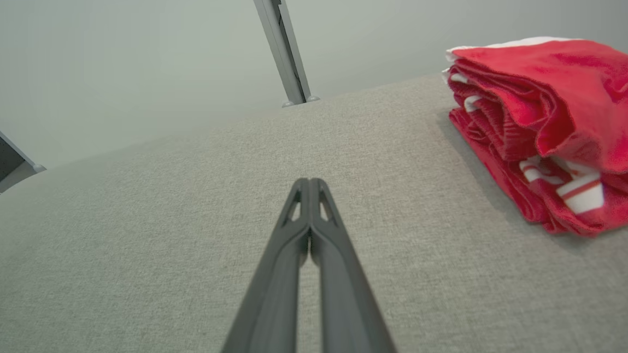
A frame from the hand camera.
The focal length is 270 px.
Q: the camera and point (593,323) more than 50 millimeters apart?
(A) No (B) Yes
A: (B) Yes
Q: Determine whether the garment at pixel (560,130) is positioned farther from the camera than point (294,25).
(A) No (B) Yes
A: (A) No
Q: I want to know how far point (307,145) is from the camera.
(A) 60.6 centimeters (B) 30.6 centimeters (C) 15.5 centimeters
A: (B) 30.6 centimeters
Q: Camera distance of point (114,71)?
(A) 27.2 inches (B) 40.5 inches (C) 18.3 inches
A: (A) 27.2 inches
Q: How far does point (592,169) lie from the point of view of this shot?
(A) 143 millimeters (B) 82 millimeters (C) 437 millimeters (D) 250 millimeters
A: (A) 143 millimeters
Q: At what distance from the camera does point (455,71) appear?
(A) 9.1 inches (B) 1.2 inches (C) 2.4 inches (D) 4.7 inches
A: (A) 9.1 inches
